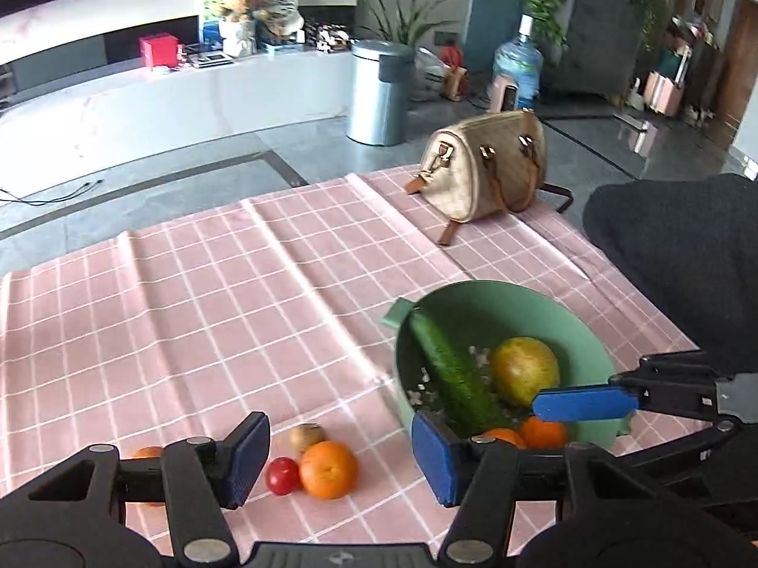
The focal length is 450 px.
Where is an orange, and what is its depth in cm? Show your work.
Location: (329, 464)
Endpoints: (299, 470), (357, 470)
Size in the image = 357 - 299 = 58 px
Real size ~ 4.1 cm
Distance = focal length * real size / size in the image = 450 * 4.1 / 58 = 31.8 cm
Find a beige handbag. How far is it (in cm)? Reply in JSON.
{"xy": [485, 164], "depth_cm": 53.8}
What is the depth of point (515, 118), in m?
0.56
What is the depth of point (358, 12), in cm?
175.9
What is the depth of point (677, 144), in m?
2.58
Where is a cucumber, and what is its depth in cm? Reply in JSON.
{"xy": [469, 405], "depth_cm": 32.5}
